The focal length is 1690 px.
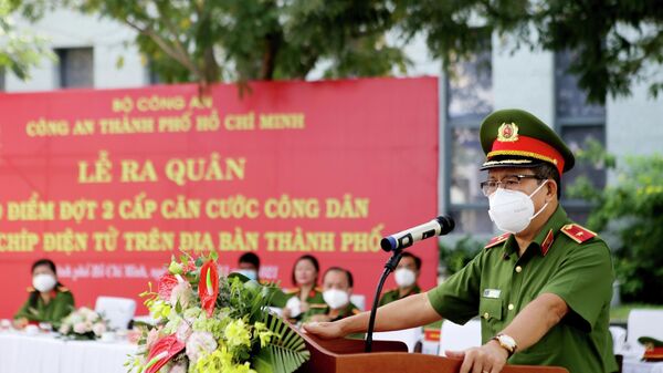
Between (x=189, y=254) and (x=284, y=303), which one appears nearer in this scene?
(x=189, y=254)

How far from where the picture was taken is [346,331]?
4.82 meters

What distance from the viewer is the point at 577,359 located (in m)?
4.51

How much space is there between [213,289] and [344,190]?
1081 centimetres

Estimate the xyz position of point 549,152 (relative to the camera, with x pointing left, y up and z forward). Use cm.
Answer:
(-62, 10, 482)

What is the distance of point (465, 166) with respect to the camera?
25.4 m

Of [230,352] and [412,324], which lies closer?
[230,352]

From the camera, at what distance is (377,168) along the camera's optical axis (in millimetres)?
14782

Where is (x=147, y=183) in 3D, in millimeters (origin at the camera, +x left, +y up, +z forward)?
(1733, 31, 15895)

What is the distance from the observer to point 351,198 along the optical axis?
14.9 meters

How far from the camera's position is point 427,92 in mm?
14500

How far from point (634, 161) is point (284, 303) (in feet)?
30.8

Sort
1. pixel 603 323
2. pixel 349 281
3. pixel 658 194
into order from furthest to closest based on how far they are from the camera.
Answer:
pixel 658 194 → pixel 349 281 → pixel 603 323

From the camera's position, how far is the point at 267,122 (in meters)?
15.4

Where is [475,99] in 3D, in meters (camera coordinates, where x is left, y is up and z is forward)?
(-2.16, 1.31, 25.28)

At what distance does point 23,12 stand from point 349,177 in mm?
4532

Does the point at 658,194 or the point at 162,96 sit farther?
the point at 658,194

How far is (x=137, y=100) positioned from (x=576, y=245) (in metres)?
11.7

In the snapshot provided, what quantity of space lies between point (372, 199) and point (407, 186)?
0.41 m

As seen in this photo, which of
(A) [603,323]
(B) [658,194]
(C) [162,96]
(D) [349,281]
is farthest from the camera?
(B) [658,194]

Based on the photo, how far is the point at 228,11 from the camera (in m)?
15.5

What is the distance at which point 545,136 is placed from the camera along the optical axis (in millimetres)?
4793

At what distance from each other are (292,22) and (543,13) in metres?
2.14
